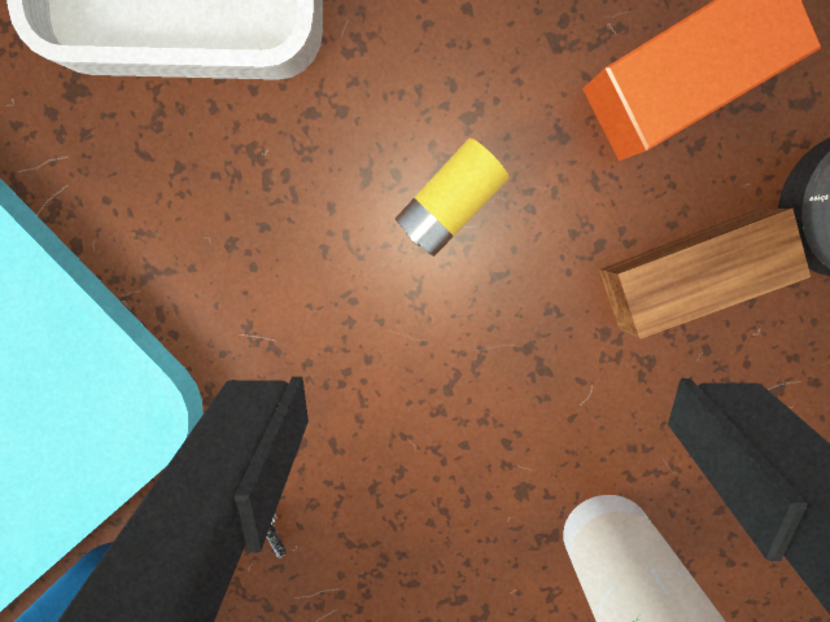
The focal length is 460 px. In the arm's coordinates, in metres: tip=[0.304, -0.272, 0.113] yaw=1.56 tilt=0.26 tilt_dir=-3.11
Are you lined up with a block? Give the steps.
Block: at (706, 271)
Where the gripper would land: (450, 282)
Offset right in the picture ~ 0.113 m
Offset up in the picture ~ 0.009 m
Picture right, in the arm's axes = (cos(yaw), sin(yaw)) = (cos(1.56), sin(1.56)) = (0.011, 1.000)
Picture up, in the arm's axes = (-sin(yaw), cos(yaw)) = (-1.000, 0.011)
Move = offset right * picture right + offset up * picture up = 0.113 * (0.011, 1.000) + 0.009 * (-1.000, 0.011) = (-0.008, 0.113) m
Target = tip + move = (0.304, -0.272) + (-0.008, 0.113) = (0.296, -0.159) m
Length of the move = sqrt((-0.008)**2 + 0.113**2) = 0.113 m
Lined up (within 0.02 m)? 0.113 >= 0.02, so no
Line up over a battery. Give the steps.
Battery: at (453, 197)
Where the gripper would land: (450, 282)
Offset right in the picture ~ 0.000 m
Offset up in the picture ~ 0.041 m
Picture right, in the arm's axes = (cos(yaw), sin(yaw)) = (cos(1.56), sin(1.56)) = (0.011, 1.000)
Picture up, in the arm's axes = (-sin(yaw), cos(yaw)) = (-1.000, 0.011)
Move = offset right * picture right + offset up * picture up = 0.000 * (0.011, 1.000) + 0.041 * (-1.000, 0.011) = (-0.041, 0.000) m
Target = tip + move = (0.304, -0.272) + (-0.041, 0.000) = (0.263, -0.272) m
Length of the move = sqrt((-0.041)**2 + 0.000**2) = 0.041 m
Lined up before moving (within 0.02 m)? 0.041 >= 0.02, so no
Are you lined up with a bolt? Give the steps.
Bolt: at (275, 539)
Where the gripper would land: (450, 282)
Offset right in the picture ~ -0.094 m
Offset up in the picture ~ -0.142 m
Picture right, in the arm's axes = (cos(yaw), sin(yaw)) = (cos(1.56), sin(1.56)) = (0.011, 1.000)
Picture up, in the arm's axes = (-sin(yaw), cos(yaw)) = (-1.000, 0.011)
Move = offset right * picture right + offset up * picture up = -0.094 * (0.011, 1.000) + (-0.142) * (-1.000, 0.011) = (0.141, -0.096) m
Target = tip + move = (0.304, -0.272) + (0.141, -0.096) = (0.445, -0.368) m
Length of the move = sqrt(0.141**2 + (-0.096)**2) = 0.171 m
Lined up (within 0.02 m)? 0.171 >= 0.02, so no
